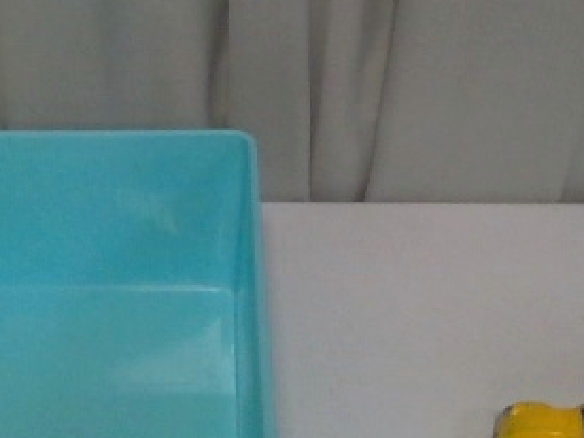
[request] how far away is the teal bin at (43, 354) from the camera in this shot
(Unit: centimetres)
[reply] 44.2 centimetres
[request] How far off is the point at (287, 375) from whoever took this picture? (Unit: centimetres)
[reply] 44.5 centimetres
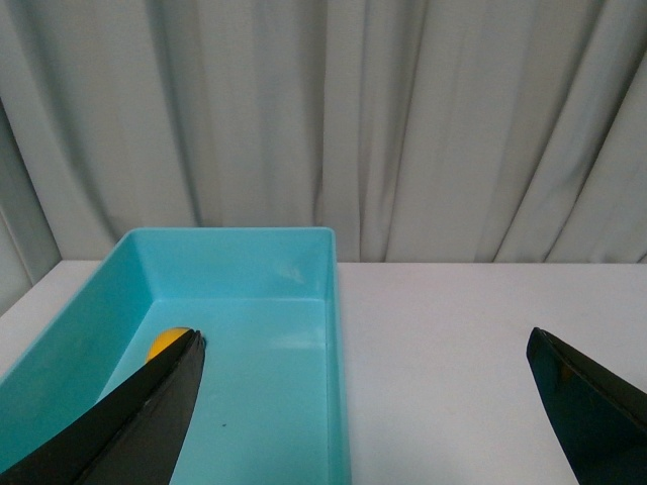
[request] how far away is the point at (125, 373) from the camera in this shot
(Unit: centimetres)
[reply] 40.4 centimetres
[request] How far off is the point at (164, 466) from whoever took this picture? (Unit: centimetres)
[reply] 8.2 centimetres
